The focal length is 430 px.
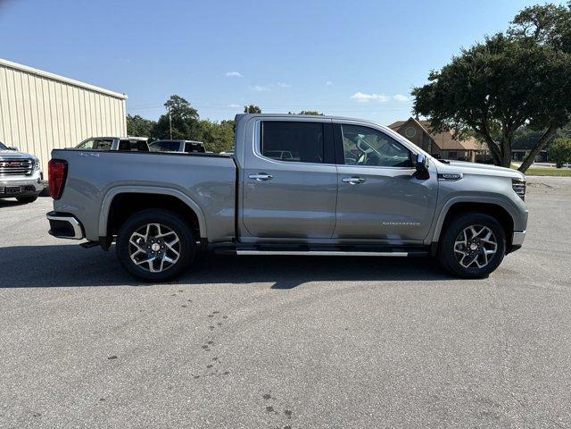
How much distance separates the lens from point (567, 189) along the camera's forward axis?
22.9 m

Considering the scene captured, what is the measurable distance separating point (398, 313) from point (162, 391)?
8.08ft

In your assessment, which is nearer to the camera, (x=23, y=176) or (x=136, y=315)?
(x=136, y=315)

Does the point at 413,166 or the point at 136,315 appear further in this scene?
the point at 413,166

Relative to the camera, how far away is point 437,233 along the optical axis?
5.40 meters

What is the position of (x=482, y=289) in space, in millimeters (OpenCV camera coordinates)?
(2380, 901, 5176)

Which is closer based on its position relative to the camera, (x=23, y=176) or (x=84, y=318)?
(x=84, y=318)

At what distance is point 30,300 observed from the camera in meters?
4.51

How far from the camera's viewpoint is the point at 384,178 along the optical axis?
5195 millimetres

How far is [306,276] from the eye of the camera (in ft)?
18.1

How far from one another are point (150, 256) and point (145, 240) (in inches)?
7.5

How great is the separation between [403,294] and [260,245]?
177 cm

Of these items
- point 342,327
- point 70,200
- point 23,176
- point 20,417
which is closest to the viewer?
point 20,417

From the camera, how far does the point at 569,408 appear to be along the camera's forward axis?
2.79 metres

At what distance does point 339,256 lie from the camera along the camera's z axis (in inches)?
259

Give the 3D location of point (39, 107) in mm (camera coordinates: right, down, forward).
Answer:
(-10341, -4486, 18000)

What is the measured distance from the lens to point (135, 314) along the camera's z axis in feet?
13.8

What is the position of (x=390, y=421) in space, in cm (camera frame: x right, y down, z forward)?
(65, 127, 264)

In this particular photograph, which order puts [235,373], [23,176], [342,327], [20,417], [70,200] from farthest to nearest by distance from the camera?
1. [23,176]
2. [70,200]
3. [342,327]
4. [235,373]
5. [20,417]

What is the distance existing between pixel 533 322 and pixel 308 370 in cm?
247

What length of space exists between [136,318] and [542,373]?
3493 mm

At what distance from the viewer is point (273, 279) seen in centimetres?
539

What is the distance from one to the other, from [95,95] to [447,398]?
2376 centimetres
